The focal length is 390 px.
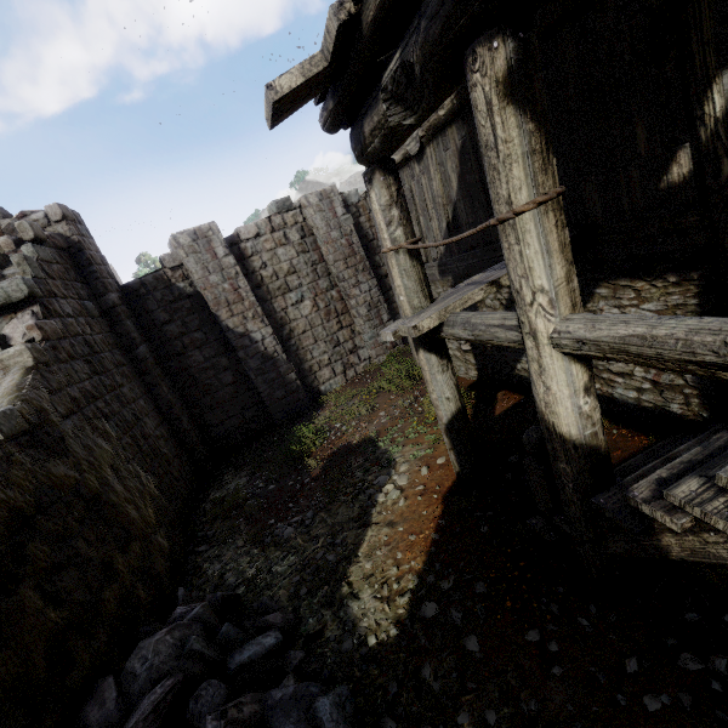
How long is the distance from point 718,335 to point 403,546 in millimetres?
4296

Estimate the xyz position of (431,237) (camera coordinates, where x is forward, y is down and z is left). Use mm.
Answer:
(8102, -2625, -1400)

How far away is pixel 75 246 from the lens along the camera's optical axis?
9.32 m

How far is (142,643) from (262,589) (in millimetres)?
1633

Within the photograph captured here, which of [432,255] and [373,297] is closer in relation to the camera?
[432,255]

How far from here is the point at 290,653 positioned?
418 cm

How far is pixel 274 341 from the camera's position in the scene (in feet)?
40.7

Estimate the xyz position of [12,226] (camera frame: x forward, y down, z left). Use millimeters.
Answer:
(8931, -3108, 7941)

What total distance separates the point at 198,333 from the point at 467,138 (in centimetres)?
900

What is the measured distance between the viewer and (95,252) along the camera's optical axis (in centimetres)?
1003

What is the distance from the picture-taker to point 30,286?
6842mm

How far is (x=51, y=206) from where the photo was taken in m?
9.04

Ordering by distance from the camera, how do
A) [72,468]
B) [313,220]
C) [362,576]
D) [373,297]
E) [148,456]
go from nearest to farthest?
[362,576], [72,468], [148,456], [313,220], [373,297]

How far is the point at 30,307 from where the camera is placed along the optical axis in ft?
22.7

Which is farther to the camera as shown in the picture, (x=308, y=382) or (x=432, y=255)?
(x=308, y=382)

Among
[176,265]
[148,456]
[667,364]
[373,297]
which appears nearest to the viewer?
[667,364]

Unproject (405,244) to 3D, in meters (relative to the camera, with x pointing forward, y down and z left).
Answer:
(4.63, -1.41, -0.50)

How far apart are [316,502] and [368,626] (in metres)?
3.06

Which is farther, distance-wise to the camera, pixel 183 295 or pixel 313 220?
pixel 313 220

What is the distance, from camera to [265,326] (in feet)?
40.1

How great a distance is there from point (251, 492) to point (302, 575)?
3.66m

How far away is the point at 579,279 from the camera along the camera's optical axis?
5.16 meters

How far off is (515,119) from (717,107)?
6.70ft
